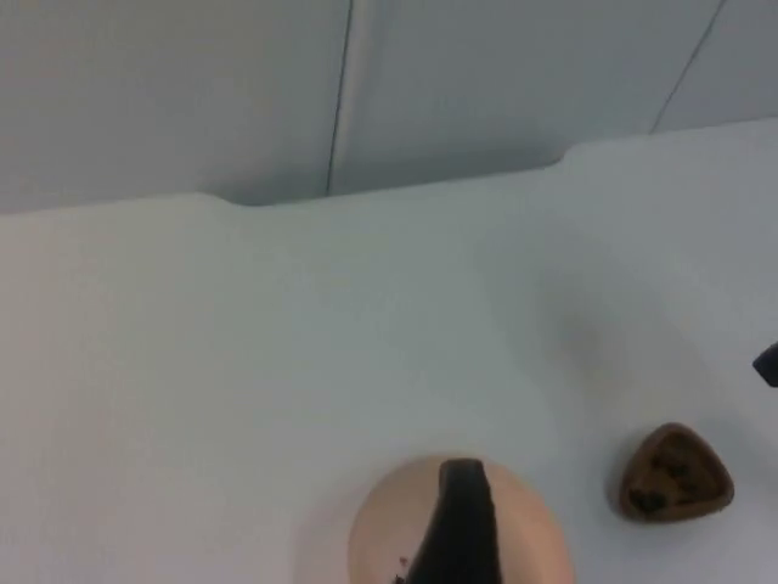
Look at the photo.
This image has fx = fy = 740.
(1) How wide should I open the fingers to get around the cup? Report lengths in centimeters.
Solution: 8.5
